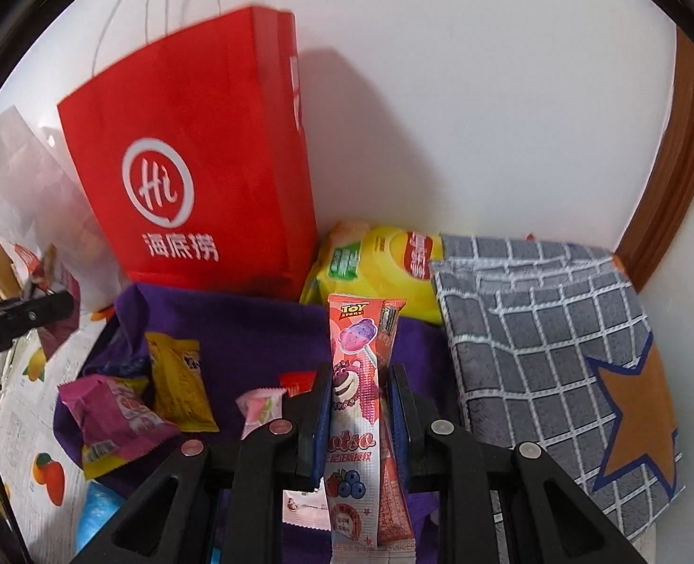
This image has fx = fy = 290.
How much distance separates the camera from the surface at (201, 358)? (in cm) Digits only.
24.6
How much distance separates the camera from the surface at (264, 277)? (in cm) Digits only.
24.7
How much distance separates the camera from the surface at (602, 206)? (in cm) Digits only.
26.8
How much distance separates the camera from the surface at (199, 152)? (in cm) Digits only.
17.0
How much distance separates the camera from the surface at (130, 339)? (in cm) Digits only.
24.8
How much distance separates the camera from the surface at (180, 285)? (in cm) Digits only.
27.2
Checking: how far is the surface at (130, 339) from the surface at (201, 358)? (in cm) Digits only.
9.8
